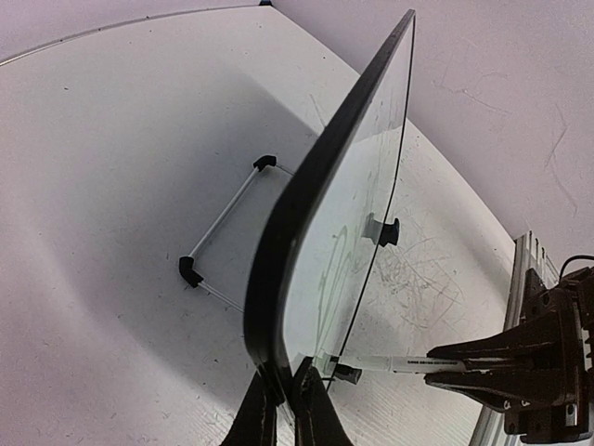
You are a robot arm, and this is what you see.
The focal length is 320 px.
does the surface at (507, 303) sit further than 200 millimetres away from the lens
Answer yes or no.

yes

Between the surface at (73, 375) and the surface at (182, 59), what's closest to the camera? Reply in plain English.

The surface at (73, 375) is closest.

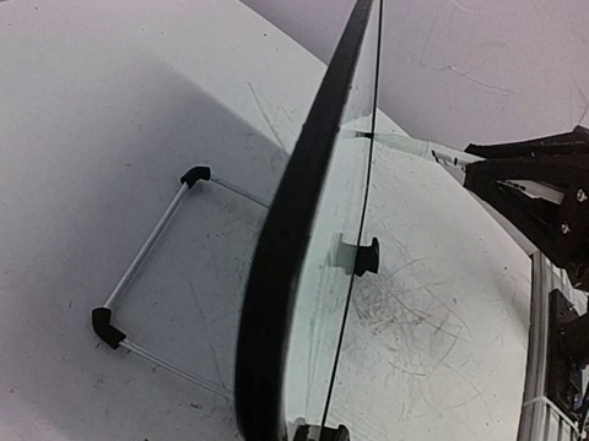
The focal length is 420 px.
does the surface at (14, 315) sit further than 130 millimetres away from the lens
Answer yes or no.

yes

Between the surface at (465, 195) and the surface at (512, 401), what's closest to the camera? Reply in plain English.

The surface at (512, 401) is closest.

